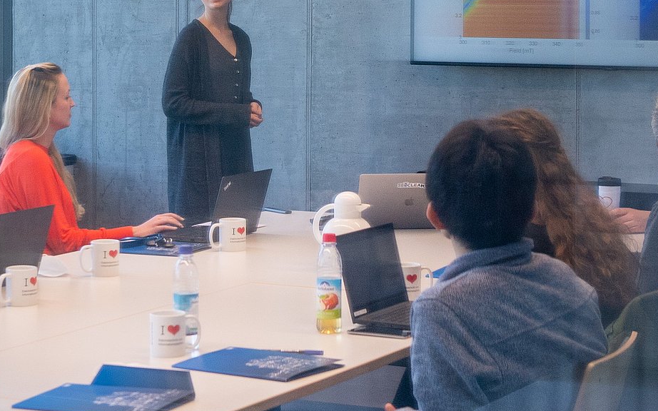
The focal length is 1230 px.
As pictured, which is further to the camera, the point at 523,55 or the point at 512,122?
the point at 523,55

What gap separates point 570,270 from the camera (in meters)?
2.07

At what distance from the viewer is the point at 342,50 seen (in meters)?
5.21

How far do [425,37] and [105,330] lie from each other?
9.21 ft

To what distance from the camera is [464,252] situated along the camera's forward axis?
1.99 metres

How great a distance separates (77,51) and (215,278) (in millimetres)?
2810

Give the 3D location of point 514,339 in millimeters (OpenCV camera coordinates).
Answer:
(283, 205, 1922)

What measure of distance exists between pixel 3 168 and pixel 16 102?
0.64ft

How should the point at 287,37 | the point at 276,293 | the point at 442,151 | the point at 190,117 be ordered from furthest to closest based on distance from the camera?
the point at 287,37, the point at 190,117, the point at 276,293, the point at 442,151

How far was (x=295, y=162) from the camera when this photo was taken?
17.4ft

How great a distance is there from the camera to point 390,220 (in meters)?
3.96

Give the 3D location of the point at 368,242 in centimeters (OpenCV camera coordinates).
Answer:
(9, 8, 273)

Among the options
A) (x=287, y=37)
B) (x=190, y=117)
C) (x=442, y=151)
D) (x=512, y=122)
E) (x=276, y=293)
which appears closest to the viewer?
(x=442, y=151)

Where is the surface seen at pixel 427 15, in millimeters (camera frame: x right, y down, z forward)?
(399, -779, 5072)

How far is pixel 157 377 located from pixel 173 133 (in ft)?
8.44

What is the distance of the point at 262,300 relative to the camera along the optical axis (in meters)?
2.94

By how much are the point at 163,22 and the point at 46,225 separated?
2.68 meters

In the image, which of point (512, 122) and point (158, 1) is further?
point (158, 1)

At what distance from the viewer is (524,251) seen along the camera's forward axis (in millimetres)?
1975

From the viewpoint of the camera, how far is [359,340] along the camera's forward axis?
2.59 meters

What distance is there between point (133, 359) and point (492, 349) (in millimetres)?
782

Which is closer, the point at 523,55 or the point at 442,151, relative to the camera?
the point at 442,151

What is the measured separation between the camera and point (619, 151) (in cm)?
470
